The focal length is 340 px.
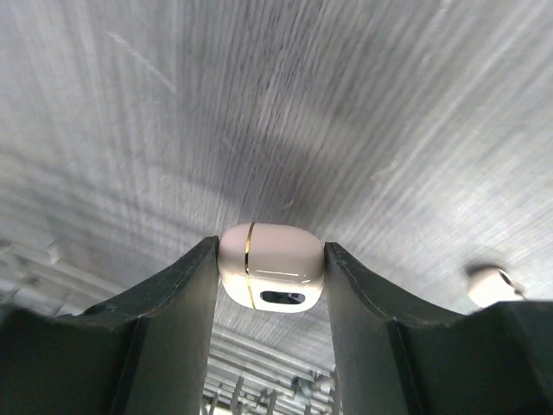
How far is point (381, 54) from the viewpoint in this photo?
0.315 ft

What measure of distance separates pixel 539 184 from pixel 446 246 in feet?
0.149

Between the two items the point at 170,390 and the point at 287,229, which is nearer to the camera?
the point at 170,390

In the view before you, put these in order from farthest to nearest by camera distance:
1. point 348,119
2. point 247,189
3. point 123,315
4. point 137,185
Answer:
point 137,185
point 247,189
point 348,119
point 123,315

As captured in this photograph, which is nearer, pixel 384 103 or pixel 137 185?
pixel 384 103

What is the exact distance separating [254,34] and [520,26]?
0.070 meters

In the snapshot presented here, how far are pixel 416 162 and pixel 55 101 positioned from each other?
0.151 meters

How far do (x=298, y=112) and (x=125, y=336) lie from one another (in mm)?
89

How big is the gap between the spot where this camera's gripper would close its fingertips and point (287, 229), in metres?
0.018

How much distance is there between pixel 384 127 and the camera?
11.3 centimetres

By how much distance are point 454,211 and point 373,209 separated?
0.031 metres

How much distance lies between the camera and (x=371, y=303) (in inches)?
3.04

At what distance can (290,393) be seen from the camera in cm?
22.9

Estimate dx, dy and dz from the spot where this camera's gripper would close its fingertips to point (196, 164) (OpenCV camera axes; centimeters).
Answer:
(-3.4, -3.7, 0.2)

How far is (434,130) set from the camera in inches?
4.30

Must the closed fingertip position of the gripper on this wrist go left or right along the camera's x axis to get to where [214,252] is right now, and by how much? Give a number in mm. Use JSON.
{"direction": "left", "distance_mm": 21}

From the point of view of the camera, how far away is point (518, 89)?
9.3 cm

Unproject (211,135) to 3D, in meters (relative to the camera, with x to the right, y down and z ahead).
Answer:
(-0.027, -0.029, 0.136)

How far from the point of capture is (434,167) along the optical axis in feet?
0.393

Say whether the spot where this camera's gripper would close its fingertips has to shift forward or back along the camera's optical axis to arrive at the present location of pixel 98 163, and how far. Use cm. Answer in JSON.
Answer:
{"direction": "forward", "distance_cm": 2.1}

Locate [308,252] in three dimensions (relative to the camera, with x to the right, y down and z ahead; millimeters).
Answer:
(12, 17, 129)

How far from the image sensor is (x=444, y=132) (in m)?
0.109

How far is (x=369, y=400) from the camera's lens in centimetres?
7.5

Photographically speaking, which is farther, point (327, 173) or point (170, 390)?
point (327, 173)

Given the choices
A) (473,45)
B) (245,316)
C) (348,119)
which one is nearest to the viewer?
(473,45)

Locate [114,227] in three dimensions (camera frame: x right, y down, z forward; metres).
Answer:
(-0.105, 0.013, 0.217)

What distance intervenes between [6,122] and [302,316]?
209mm
